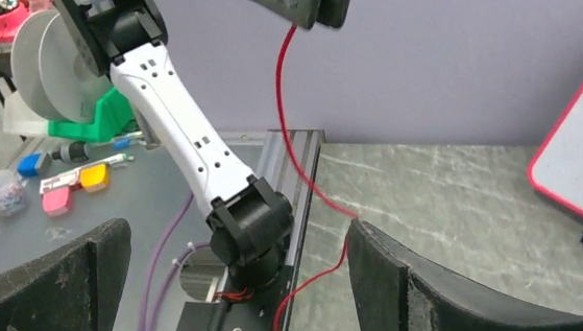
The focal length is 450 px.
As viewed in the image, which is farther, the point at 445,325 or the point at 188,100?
the point at 188,100

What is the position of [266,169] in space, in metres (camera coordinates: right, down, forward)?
(-0.042, 0.007, 0.729)

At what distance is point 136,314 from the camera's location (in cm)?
55.0

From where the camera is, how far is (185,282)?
0.58 metres

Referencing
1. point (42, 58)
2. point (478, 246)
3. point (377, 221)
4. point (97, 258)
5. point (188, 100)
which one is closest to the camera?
point (97, 258)

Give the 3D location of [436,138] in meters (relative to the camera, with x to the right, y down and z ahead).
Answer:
(0.232, -0.043, 0.752)

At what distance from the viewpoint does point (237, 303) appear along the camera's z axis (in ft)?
1.79

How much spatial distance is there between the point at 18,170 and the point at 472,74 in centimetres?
76.8

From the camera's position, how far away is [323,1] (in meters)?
0.13

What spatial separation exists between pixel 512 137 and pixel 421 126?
13.6cm

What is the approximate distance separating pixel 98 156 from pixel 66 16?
0.36 m

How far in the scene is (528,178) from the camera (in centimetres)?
62.5

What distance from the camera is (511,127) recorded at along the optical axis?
2.358ft

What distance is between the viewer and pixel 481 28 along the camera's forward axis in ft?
2.06

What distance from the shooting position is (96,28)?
480mm

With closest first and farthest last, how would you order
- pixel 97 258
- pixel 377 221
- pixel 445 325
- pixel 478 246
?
pixel 445 325 → pixel 97 258 → pixel 478 246 → pixel 377 221

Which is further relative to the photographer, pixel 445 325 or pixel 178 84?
pixel 178 84

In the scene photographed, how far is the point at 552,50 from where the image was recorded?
63.3 cm

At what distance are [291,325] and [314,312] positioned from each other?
0.103ft

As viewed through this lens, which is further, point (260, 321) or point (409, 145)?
point (409, 145)

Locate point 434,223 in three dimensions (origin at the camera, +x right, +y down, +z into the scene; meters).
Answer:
(0.188, 0.078, 0.616)

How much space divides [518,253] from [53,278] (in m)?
0.58

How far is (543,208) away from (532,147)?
0.404ft
